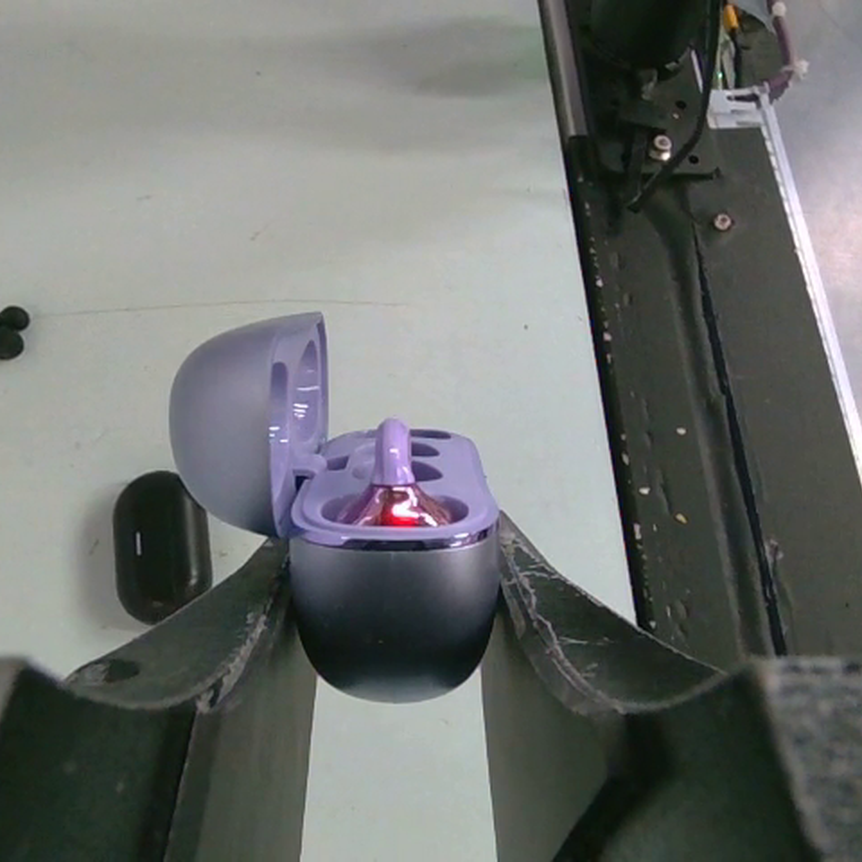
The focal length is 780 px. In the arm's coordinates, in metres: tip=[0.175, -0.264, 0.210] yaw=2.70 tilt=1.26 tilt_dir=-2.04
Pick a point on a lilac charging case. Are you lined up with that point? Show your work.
Lilac charging case: at (394, 629)
Spot straight below the gripper: (404, 530)
Error right in the picture ~ -0.004 m
Error up in the picture ~ -0.026 m
Picture right, in the arm's axes = (cos(yaw), sin(yaw)) = (cos(2.70), sin(2.70)) = (-0.904, 0.427)
Picture up, in the arm's axes = (-sin(yaw), cos(yaw)) = (-0.427, -0.904)
Move = error right * picture right + error up * picture up = -0.004 * (-0.904, 0.427) + (-0.026) * (-0.427, -0.904) = (0.015, 0.022) m
New position = tip + move = (0.175, -0.264) + (0.015, 0.022) = (0.190, -0.242) m
Length of the move = sqrt(0.015**2 + 0.022**2) = 0.027 m
Lined up (within 0.02 m)? 0.027 >= 0.02, so no
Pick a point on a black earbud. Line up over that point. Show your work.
Black earbud: at (4, 333)
Spot straight below the gripper: (404, 530)
Error right in the picture ~ -0.179 m
Error up in the picture ~ 0.142 m
Picture right, in the arm's axes = (cos(yaw), sin(yaw)) = (cos(2.70), sin(2.70)) = (-0.904, 0.427)
Picture up, in the arm's axes = (-sin(yaw), cos(yaw)) = (-0.427, -0.904)
Move = error right * picture right + error up * picture up = -0.179 * (-0.904, 0.427) + 0.142 * (-0.427, -0.904) = (0.101, -0.205) m
New position = tip + move = (0.175, -0.264) + (0.101, -0.205) = (0.276, -0.469) m
Length of the move = sqrt(0.101**2 + (-0.205)**2) = 0.229 m
Lined up before moving (within 0.02 m)? 0.229 >= 0.02, so no
